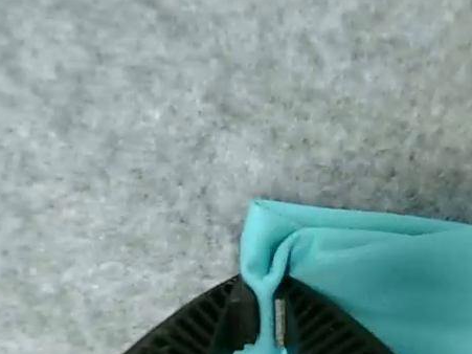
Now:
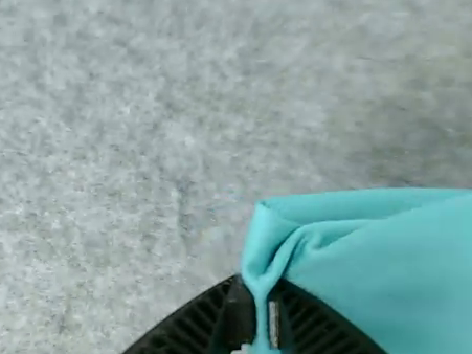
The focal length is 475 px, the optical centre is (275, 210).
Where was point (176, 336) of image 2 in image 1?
on the gripper
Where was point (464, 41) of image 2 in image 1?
out of view
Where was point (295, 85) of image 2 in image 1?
out of view
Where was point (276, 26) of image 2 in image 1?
out of view
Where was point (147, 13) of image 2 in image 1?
out of view
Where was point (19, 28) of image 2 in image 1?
out of view
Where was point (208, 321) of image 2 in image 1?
on the gripper
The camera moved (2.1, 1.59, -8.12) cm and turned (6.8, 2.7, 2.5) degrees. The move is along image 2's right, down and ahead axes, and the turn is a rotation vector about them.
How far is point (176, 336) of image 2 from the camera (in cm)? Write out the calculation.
Same point in image 1: it moves with the camera, so can't triangulate
Estimated depth ≈ 10.1 cm
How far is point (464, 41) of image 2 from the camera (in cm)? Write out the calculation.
Same point in image 1: out of view, so can't triangulate
Estimated depth ≈ 18.9 cm
